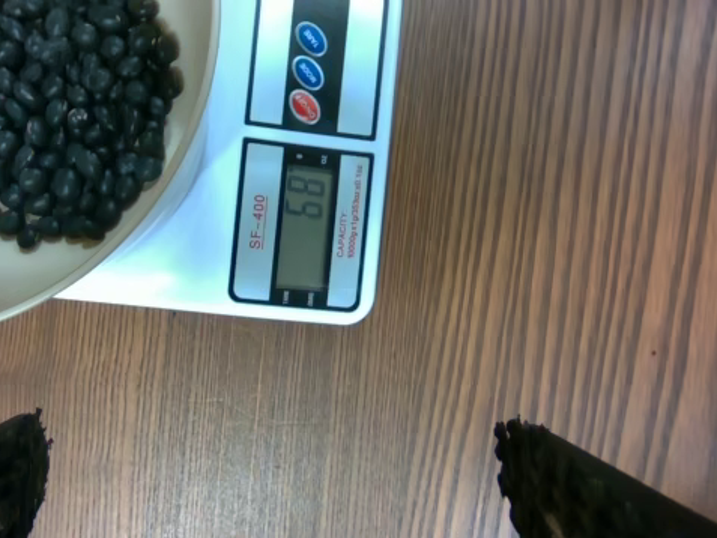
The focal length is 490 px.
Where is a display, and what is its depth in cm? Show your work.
Position in the image: (302, 248)
Opposite edges: (301, 289), (310, 167)
Apparent size = √((310 - 301)² + (289 - 167)²) = 122 px
Real size ≈ 5.1 cm
Depth = focal length × real size / apparent size = 490 × 5.1 / 122 = 20.5 cm
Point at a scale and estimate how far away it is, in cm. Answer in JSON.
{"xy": [256, 247], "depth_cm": 20.2}
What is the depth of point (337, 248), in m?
0.205
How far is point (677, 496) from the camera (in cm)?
22.0
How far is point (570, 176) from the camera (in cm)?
21.8
